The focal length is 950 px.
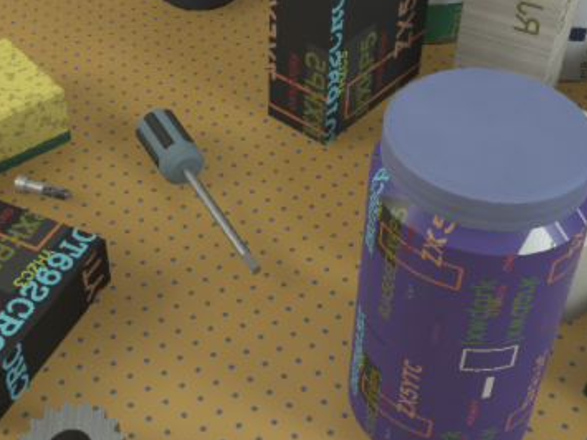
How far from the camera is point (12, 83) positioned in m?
0.474

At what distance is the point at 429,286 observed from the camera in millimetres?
296

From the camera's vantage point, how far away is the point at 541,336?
31.7cm

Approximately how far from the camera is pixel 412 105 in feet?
0.974

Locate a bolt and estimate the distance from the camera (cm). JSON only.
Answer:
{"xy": [40, 189], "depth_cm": 46.0}

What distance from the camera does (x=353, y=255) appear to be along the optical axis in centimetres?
44.4

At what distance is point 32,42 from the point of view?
1.847 ft

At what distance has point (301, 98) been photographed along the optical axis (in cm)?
49.0

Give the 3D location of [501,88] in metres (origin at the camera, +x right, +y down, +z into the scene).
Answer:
(0.066, -0.042, 0.304)

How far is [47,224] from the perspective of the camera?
413mm

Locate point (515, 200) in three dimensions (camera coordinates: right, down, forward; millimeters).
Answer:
(61, -6, 269)
